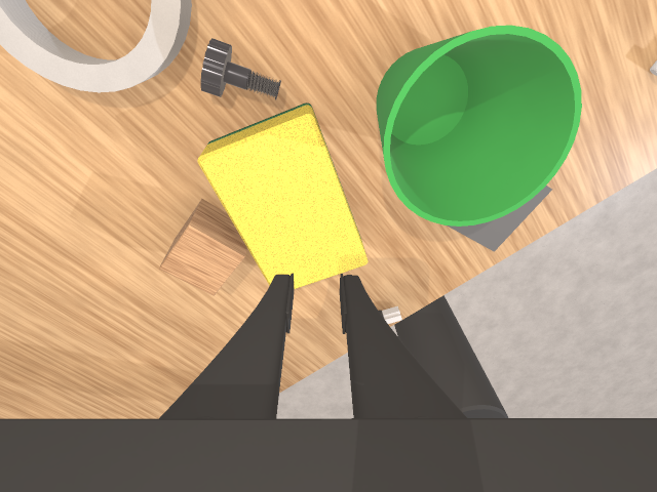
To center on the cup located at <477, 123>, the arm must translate right.
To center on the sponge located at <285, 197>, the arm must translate left.
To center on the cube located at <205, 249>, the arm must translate left.
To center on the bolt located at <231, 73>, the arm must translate left.
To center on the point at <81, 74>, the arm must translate left.
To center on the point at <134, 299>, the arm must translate left.
